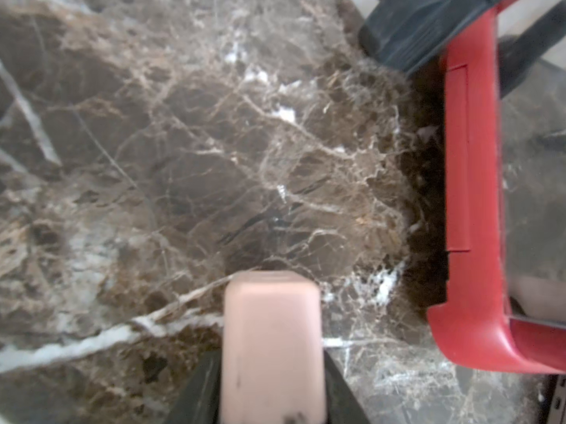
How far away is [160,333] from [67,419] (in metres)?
0.033

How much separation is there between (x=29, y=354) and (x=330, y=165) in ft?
0.425

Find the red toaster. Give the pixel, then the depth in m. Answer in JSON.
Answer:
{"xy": [470, 184], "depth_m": 0.124}

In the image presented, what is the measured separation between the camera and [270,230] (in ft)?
0.371

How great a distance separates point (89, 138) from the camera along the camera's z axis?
8.5cm

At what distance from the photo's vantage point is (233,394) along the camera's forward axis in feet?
0.209

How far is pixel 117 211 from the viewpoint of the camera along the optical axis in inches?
3.44

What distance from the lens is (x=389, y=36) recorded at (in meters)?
0.128

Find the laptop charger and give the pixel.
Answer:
[272,315]

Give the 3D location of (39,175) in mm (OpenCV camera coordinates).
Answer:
(-77, -11, 78)

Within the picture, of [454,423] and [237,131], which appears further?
[454,423]

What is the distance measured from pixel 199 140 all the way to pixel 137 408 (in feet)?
0.301

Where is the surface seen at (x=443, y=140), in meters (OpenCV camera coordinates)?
(0.099, -0.042, 0.173)

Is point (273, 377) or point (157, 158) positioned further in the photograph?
point (157, 158)

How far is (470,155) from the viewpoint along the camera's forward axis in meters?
0.126

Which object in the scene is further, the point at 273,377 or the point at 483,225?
the point at 483,225

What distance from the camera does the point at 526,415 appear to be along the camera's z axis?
18.4cm

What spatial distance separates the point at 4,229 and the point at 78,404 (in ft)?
0.182

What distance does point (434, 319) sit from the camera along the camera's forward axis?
5.01 inches
